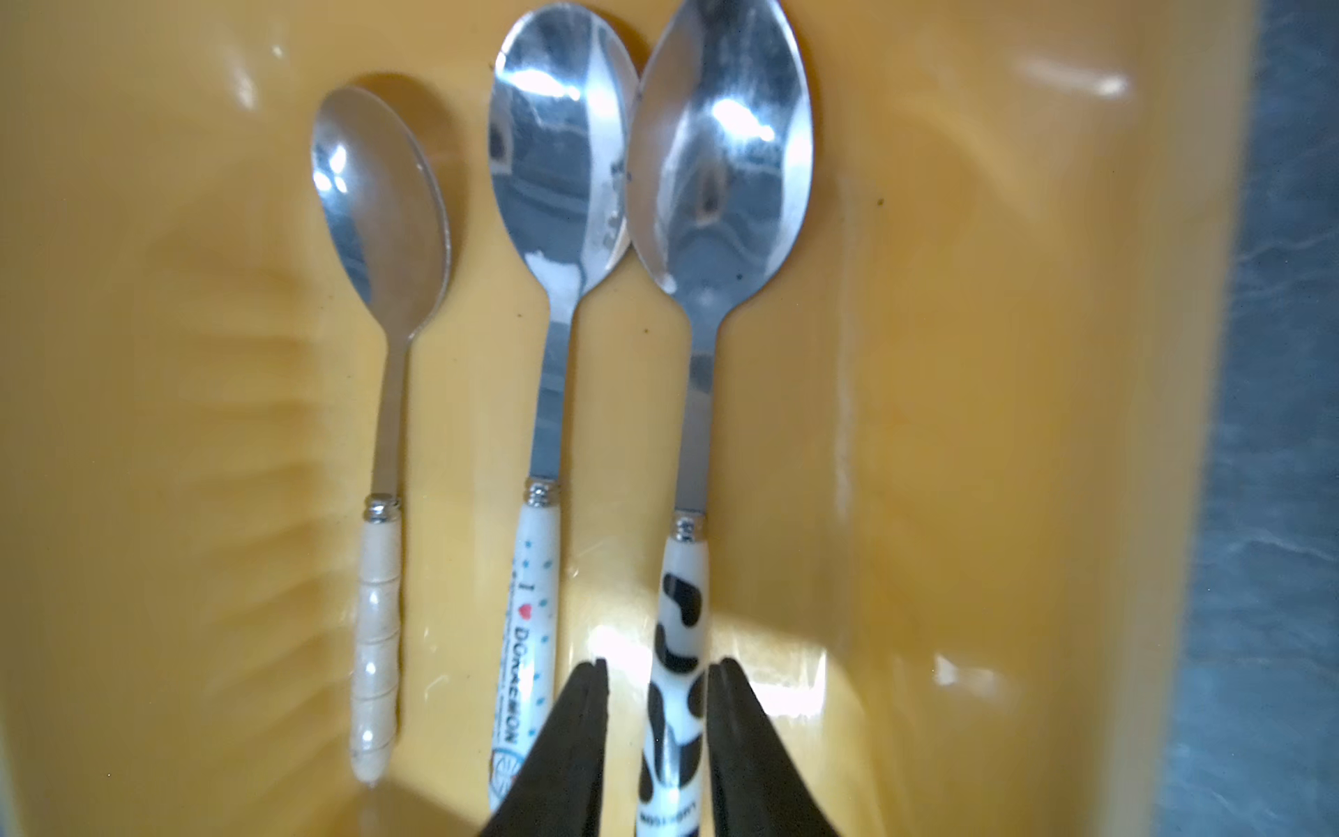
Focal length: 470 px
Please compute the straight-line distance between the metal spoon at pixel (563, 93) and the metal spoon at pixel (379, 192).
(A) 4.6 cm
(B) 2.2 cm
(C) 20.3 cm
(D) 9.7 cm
A
